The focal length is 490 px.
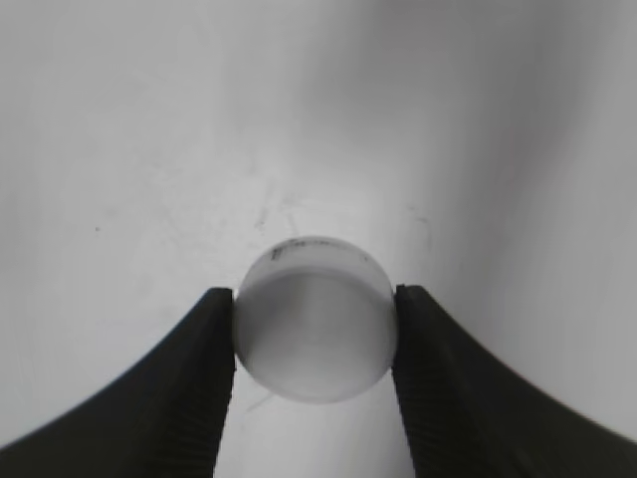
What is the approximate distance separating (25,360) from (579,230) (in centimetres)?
28.6

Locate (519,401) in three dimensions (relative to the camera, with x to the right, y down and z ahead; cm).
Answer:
(2.9, 2.7, 7.2)

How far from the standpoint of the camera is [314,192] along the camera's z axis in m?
0.224

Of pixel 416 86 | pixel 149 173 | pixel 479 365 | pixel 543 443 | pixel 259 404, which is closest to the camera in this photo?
pixel 543 443

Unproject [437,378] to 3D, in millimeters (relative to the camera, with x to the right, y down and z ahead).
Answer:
(20, 27, 85)

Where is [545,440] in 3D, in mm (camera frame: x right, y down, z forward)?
(28, 28, 62)

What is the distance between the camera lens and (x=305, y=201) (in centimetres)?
22.6

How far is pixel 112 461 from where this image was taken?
0.058m

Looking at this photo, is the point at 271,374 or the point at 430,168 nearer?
the point at 271,374

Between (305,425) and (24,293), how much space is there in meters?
0.161

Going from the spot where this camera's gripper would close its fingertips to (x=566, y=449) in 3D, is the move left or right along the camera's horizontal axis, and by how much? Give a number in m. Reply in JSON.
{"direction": "right", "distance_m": 0.031}

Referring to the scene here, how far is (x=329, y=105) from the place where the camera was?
0.213 meters

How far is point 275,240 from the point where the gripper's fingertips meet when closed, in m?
0.114

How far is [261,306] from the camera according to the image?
0.112 m

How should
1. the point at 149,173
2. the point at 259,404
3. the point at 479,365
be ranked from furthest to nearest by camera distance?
1. the point at 259,404
2. the point at 149,173
3. the point at 479,365

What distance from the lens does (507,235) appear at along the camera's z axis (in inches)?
8.70

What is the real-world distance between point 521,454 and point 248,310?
0.068 metres

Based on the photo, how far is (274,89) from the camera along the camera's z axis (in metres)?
0.214

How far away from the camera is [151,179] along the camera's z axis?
23.0cm

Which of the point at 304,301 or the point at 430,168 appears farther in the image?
the point at 430,168

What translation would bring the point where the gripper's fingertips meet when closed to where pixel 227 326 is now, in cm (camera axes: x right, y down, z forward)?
(-1.9, -0.2, -1.5)

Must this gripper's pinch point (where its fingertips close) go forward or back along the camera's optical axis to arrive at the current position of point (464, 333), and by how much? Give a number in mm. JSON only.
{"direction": "back", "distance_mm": 27}

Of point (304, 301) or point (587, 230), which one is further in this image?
point (587, 230)

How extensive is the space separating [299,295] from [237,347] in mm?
20

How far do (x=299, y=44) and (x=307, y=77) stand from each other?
14mm

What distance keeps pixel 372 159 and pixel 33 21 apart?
0.161 meters

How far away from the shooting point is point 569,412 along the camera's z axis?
2.76 inches
